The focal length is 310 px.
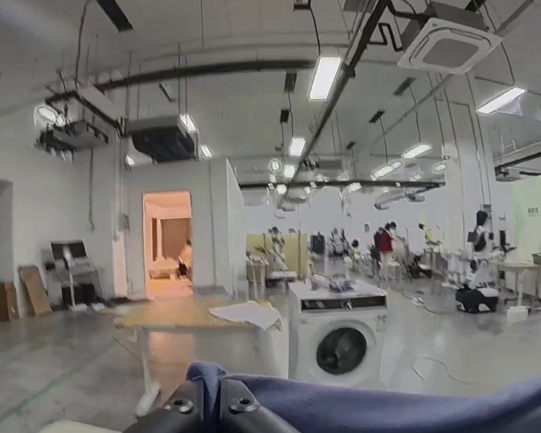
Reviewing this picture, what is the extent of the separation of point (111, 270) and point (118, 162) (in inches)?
93.22

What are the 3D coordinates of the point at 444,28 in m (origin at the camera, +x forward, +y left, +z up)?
(2.652, -1.916, 1.996)

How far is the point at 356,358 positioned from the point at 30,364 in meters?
2.999

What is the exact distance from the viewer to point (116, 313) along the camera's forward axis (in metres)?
4.730

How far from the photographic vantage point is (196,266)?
21.980 feet

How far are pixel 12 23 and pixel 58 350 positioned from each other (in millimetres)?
5662

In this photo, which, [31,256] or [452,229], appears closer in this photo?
[31,256]

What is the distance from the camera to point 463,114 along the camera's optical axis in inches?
257.81

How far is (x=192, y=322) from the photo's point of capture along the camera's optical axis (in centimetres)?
169.2

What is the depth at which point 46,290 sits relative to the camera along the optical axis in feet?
14.808

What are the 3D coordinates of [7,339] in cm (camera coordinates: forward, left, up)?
(272.1, 327.1, -151.3)

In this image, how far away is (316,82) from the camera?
4.275 meters

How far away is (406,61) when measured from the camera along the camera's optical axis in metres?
3.412

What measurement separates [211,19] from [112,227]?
15.211 feet

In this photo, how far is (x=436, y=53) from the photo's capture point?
3.122 metres

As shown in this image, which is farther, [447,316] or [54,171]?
[54,171]

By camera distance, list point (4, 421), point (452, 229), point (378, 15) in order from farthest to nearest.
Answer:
point (452, 229) → point (378, 15) → point (4, 421)

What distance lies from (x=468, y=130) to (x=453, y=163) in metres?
0.917

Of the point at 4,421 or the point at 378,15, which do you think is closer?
the point at 4,421

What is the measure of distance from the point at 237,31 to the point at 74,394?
6.322 metres

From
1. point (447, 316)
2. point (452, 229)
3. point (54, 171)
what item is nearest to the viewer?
point (447, 316)

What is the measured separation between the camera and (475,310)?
160.25 inches

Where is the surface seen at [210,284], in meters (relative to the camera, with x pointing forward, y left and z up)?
(6.662, 1.306, -1.498)
